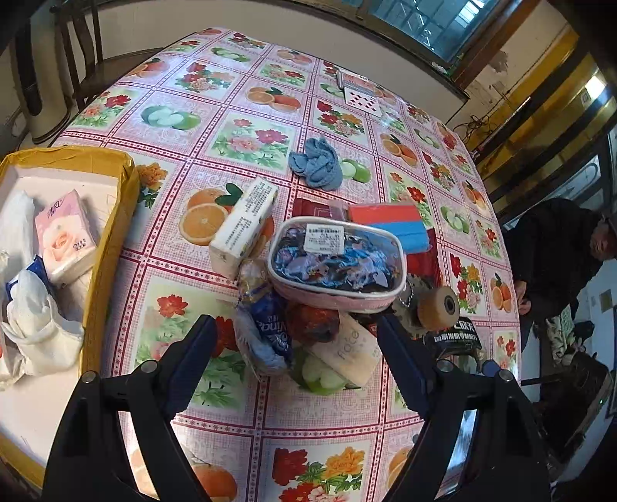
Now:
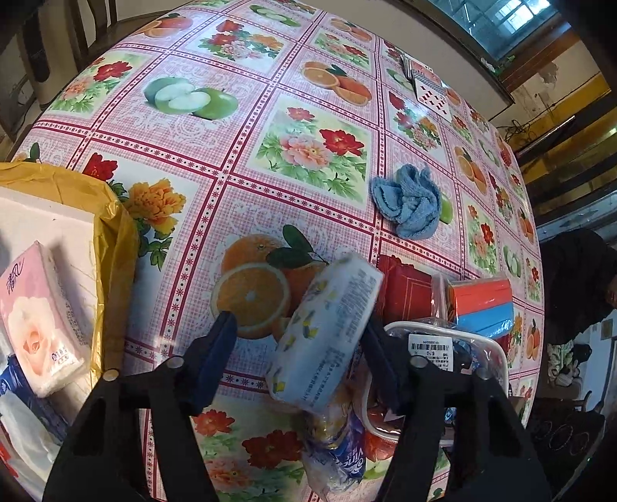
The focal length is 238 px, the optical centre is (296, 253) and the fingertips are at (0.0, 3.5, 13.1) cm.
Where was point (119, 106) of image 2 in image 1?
[125, 123]
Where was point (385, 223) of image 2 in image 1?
[301, 181]
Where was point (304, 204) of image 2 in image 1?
[240, 172]
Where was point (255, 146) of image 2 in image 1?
[211, 143]
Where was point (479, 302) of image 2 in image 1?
[381, 217]
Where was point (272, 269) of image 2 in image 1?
[218, 206]
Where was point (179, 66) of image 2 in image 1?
[163, 98]
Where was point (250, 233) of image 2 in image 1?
[205, 188]
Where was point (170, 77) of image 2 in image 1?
[157, 105]
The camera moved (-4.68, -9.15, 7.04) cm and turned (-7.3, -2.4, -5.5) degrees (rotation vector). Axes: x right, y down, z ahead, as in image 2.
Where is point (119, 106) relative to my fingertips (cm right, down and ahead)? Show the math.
In image 1: (125, 123)
Lens distortion: too large to triangulate
Depth ≈ 12.7 cm
Right of the camera ≈ -14.7 cm
Down from the camera ≈ -12.1 cm
From the fingertips = (right, down, depth) - fingertips = (-14.7, -12.1, 12.7) - (0.0, 3.5, 13.1) = (-14.7, -15.6, -0.4) cm
Between the fingers? no
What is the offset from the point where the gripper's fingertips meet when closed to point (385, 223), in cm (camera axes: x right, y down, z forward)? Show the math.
In image 1: (301, 181)
Lens distortion: small
Corrected for the turn = (301, 181) rotated by (7.3, 2.4, 5.5) degrees = (320, 148)
Parallax in y = 148 - 223 = -75 px
Pixels from centre = 148 - 253 = -105 px
Depth = (focal length × move down - pixels from centre × move ahead) / parallax = (238 × (-9.15) - (-105) × 7.04) / (-75) = (-2177.7 - (-739.2)) / (-75) = -1438.5 / (-75) = 19.2 cm
Right of the camera ≈ 7.6 cm
Down from the camera ≈ -2.5 cm
From the fingertips = (right, down, depth) - fingertips = (7.6, -2.5, 19.2) - (0.0, 3.5, 13.1) = (7.6, -6.0, 6.1) cm
Between the fingers? no
